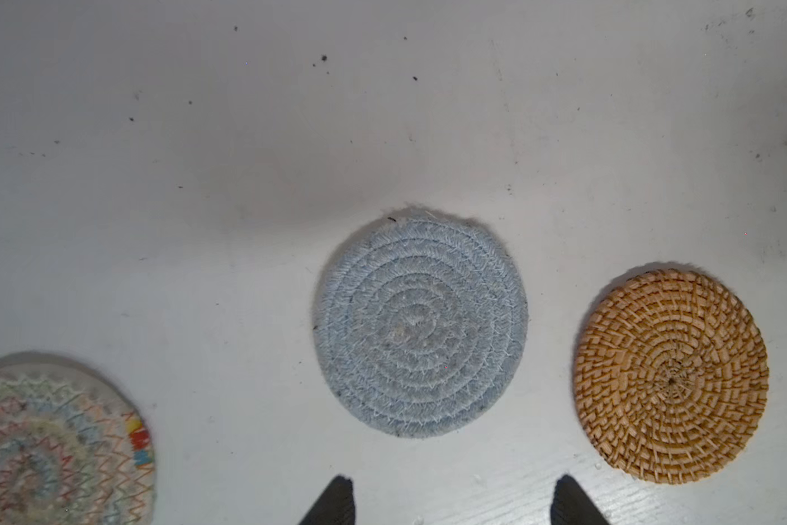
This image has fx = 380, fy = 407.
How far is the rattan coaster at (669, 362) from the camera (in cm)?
19.2
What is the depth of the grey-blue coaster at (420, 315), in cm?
19.3
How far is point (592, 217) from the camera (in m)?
0.201
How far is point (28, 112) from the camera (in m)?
0.181
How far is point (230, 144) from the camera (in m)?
0.188
